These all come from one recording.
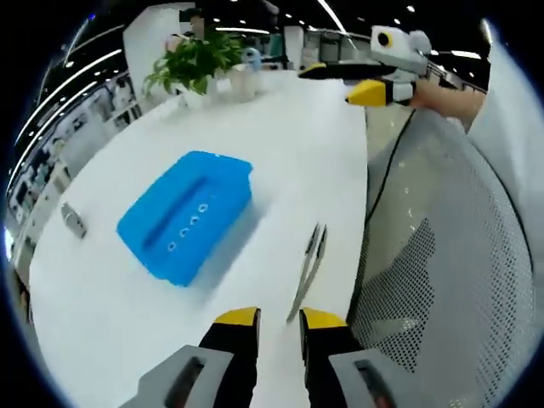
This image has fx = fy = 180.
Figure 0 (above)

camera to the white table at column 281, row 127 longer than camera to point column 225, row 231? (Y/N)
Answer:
Y
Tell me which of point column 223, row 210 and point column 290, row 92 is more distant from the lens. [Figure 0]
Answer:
When point column 223, row 210 and point column 290, row 92 are compared by camera distance, the farther is point column 290, row 92.
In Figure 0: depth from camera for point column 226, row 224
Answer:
The range from the camera to point column 226, row 224 is 0.209 m.
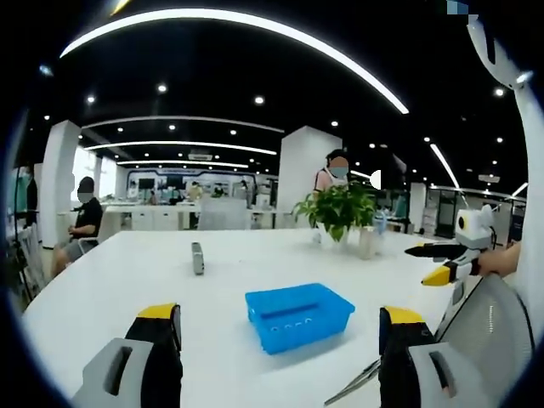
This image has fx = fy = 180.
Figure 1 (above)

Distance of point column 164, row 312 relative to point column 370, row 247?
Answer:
The distance separating point column 370, row 247 and point column 164, row 312 is roughly 0.761 m.
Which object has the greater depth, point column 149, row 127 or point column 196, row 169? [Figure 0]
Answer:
Out of point column 149, row 127 and point column 196, row 169, the one further from the camera is point column 149, row 127.
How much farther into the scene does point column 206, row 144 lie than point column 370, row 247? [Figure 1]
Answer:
The depth of point column 206, row 144 minus the depth of point column 370, row 247 comes out to 3.586 m.
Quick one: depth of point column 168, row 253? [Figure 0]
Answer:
Measured from the camera, point column 168, row 253 is 0.192 m away.
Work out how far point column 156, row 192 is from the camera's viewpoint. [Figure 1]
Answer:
The camera sees point column 156, row 192 at a depth of 4.156 m.
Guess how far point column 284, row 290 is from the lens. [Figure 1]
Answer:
Point column 284, row 290 appears at a camera distance of 0.335 m.
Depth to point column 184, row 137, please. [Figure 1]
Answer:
The image puts point column 184, row 137 at a depth of 3.901 m.
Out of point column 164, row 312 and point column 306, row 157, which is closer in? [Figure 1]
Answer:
Of point column 164, row 312 and point column 306, row 157, the camera is closer to point column 164, row 312.
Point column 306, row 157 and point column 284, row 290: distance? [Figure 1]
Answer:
The 3D distance between point column 306, row 157 and point column 284, row 290 comes to 3.101 m.
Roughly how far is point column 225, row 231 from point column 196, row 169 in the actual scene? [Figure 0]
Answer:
A straight line from point column 225, row 231 to point column 196, row 169 would be 0.123 m long.
